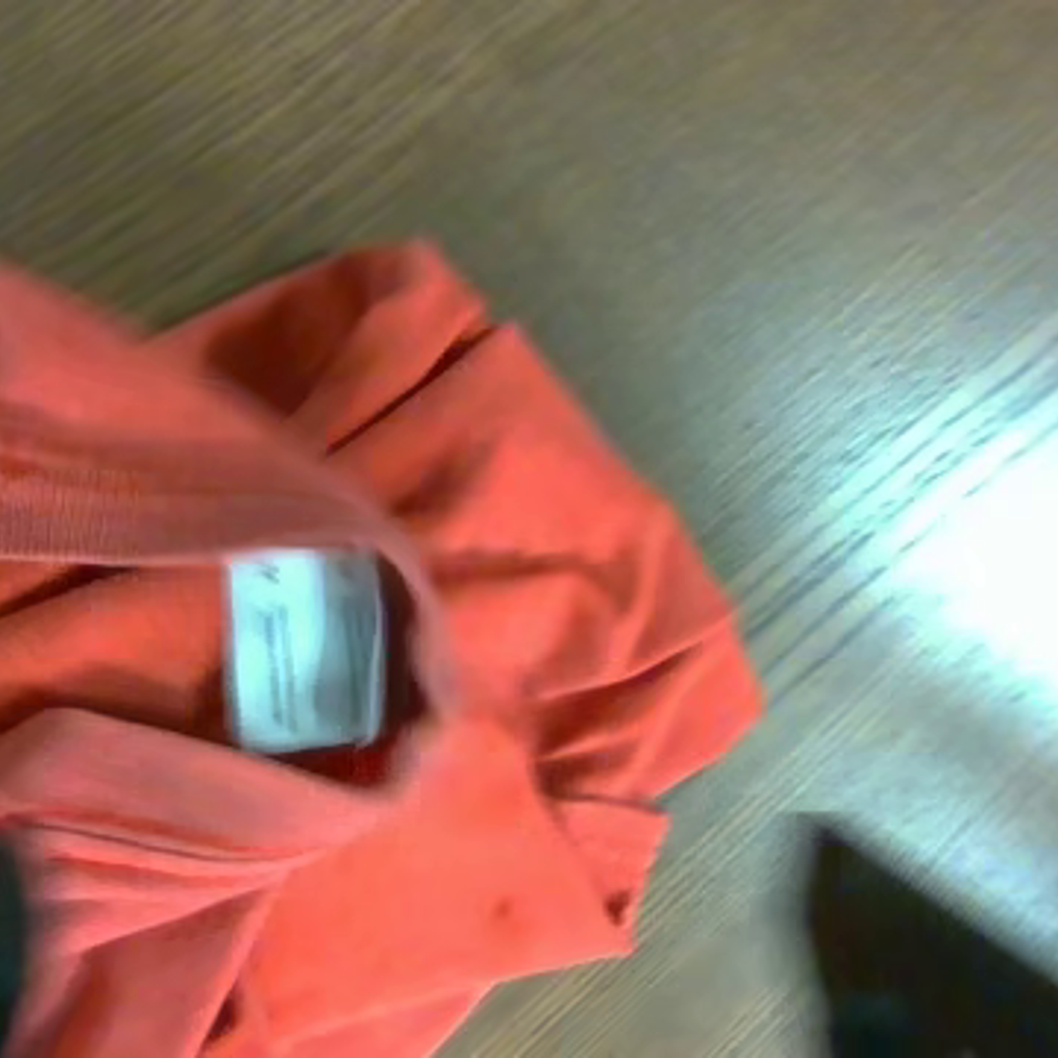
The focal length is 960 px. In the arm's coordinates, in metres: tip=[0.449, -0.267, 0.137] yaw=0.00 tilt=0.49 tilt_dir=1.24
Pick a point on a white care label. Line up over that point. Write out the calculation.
White care label: pixel (307, 665)
Spot straight below the gripper: (349, 731)
Error right in the picture ≈ -0.007 m
Error up in the picture ≈ 0.011 m
Picture right, in the arm's axes = (cos(yaw), sin(yaw)) = (cos(0.00), sin(0.00)) = (1.000, 0.000)
Picture up, in the arm's axes = (-sin(yaw), cos(yaw)) = (0.000, 1.000)
Move = error right × picture right + error up × picture up = -0.007 × (1.000, 0.000) + 0.011 × (0.000, 1.000) = (-0.007, 0.011) m
Target = tip + move = (0.449, -0.267) + (-0.007, 0.011) = (0.442, -0.256) m
Length of the move = √((-0.007)² + 0.011²) = 0.013 m
Lined up before the move (within 0.02 m)? 0.013 < 0.02, so yes
